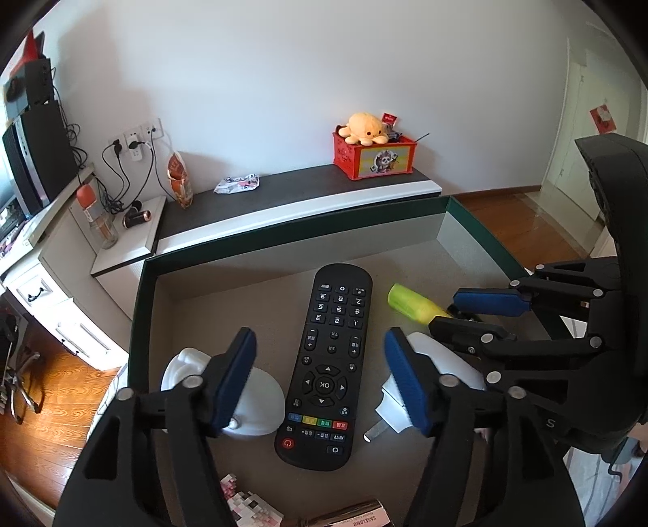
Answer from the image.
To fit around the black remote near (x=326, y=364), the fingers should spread 0.04 m.
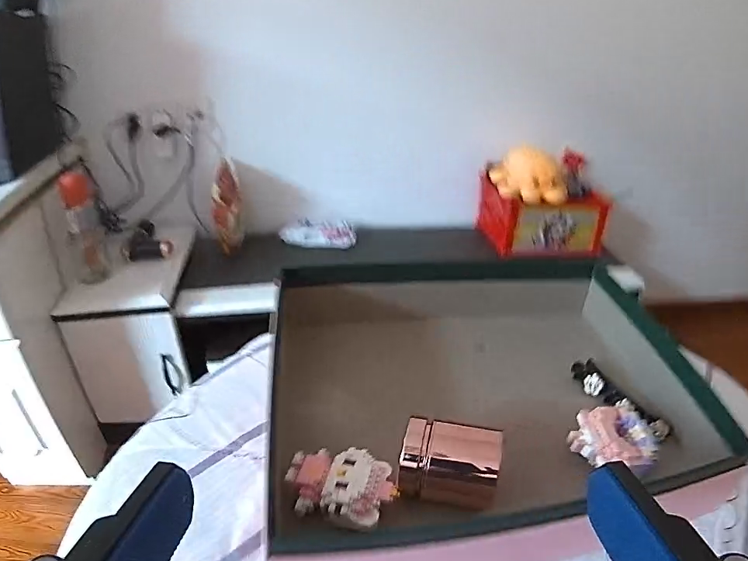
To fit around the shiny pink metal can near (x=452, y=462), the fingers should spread 0.05 m.
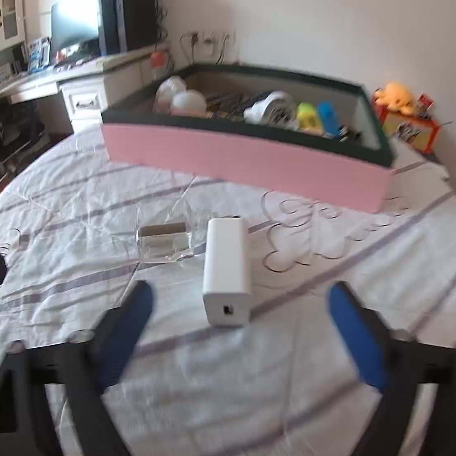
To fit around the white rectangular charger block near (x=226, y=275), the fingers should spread 0.02 m.
